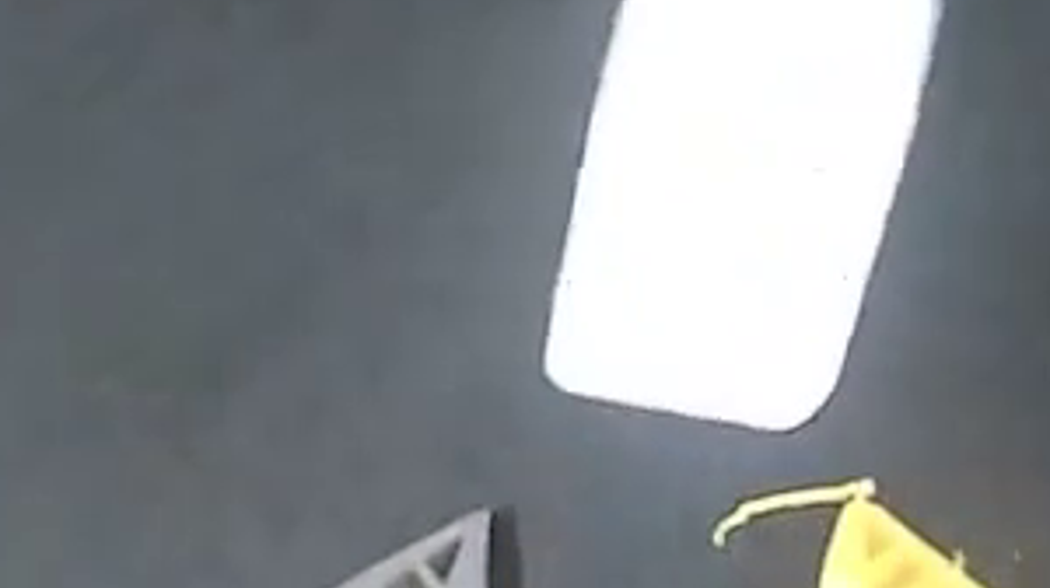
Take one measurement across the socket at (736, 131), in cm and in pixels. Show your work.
Physical size ≈ 3.5 cm
Edges: (598, 99), (901, 171)
Apparent size = √((901 - 598)² + (171 - 99)²) = 311 px
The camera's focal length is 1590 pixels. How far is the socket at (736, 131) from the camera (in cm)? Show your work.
Distance = focal length · physical size / apparent size = 1590 · 3.5 / 311 = 17.9 cm
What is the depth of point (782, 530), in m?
0.202
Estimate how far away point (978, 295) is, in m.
0.188
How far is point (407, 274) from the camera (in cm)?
18.7
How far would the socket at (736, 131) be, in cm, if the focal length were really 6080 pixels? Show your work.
Distance = focal length · physical size / apparent size = 6080 · 3.5 / 311 = 68.4 cm
